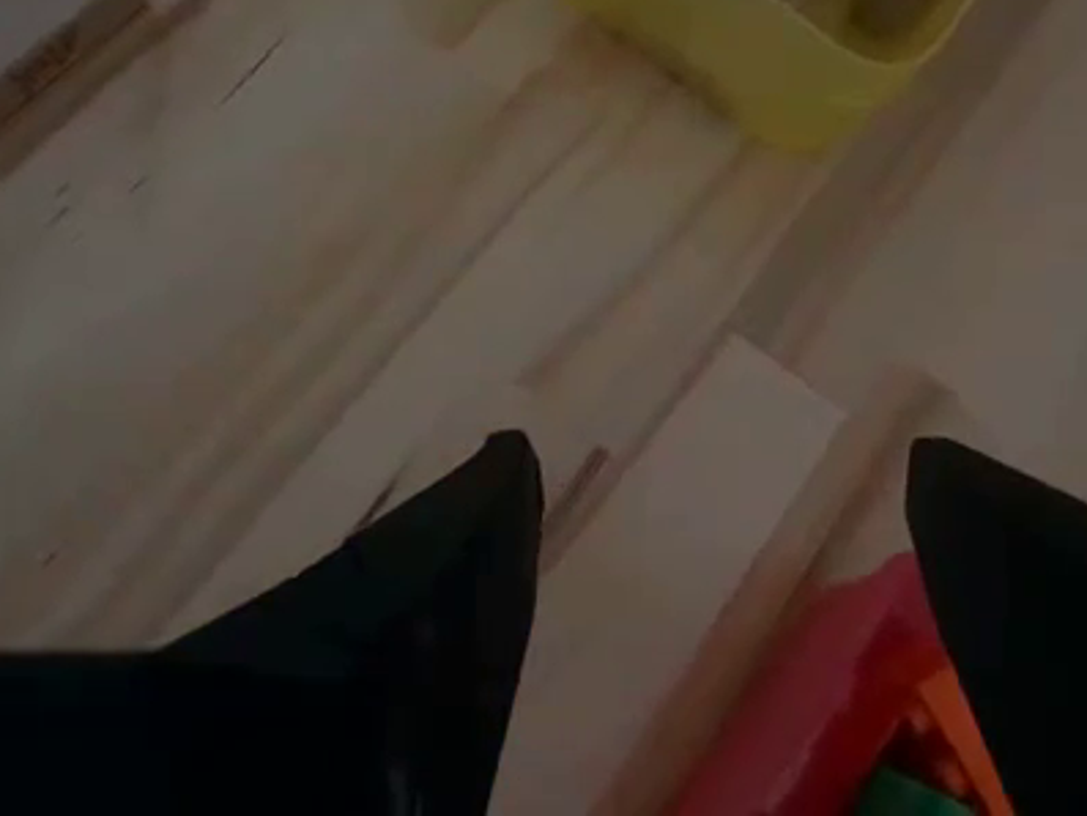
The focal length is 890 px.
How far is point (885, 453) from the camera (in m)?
0.260
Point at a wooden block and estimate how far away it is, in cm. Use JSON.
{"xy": [642, 581], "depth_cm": 24.0}
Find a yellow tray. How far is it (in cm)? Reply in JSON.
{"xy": [800, 80], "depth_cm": 23.7}
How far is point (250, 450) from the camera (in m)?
0.232
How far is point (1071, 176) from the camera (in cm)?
29.5
